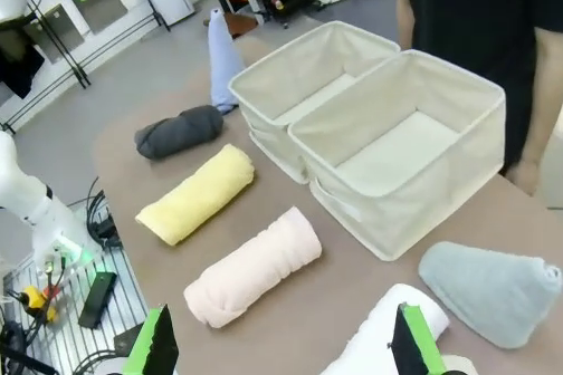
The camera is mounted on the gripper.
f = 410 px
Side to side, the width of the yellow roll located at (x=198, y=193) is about 84mm.
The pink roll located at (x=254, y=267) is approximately 77mm in width.
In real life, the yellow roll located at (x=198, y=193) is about 218mm long.
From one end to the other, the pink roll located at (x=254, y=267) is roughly 210mm.
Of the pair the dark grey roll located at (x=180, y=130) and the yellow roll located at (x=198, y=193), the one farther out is the dark grey roll.
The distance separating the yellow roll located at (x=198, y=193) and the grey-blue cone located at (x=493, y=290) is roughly 509mm.
